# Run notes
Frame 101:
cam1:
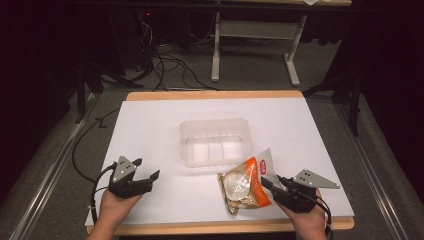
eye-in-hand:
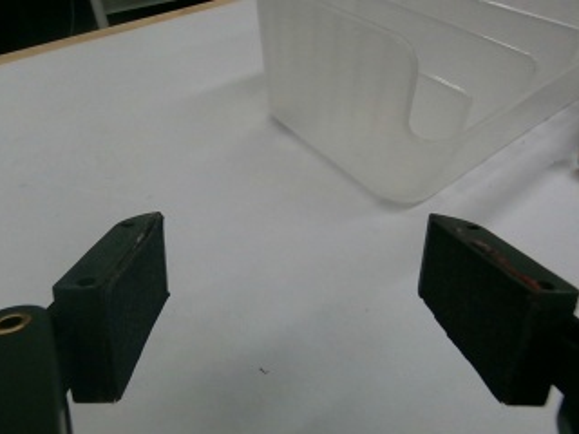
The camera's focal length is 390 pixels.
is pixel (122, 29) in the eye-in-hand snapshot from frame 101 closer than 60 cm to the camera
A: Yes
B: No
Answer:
A
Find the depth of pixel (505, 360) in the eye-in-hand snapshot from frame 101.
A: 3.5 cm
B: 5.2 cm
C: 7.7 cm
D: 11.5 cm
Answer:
C
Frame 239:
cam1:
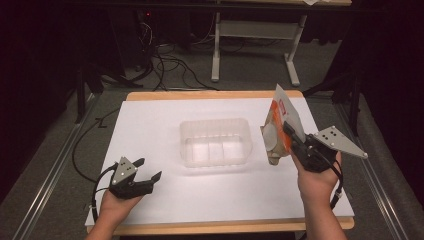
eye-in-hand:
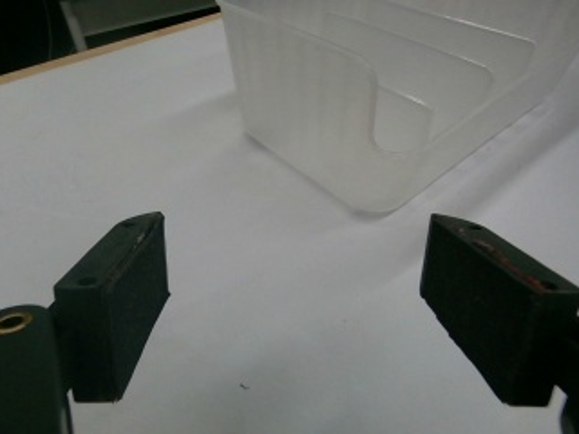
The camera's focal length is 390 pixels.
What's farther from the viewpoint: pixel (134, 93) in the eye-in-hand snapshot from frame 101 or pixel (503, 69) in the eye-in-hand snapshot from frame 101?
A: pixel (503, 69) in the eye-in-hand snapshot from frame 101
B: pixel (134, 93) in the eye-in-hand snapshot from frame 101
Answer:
B
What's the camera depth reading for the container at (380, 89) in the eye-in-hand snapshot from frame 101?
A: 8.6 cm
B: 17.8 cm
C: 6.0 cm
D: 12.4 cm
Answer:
B
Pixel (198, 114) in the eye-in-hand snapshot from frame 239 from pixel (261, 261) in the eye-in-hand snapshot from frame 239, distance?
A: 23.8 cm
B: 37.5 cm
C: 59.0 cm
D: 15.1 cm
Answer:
D
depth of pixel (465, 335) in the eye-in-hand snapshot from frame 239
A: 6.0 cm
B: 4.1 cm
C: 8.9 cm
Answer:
C
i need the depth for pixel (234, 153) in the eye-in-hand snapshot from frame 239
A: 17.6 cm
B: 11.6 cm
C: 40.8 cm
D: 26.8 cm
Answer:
D
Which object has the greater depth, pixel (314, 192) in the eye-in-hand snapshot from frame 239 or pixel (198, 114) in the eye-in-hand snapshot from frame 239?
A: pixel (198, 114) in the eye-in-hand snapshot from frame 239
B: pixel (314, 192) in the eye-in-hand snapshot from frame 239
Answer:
A
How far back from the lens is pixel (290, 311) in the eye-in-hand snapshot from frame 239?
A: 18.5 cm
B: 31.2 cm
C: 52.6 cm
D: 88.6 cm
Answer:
A
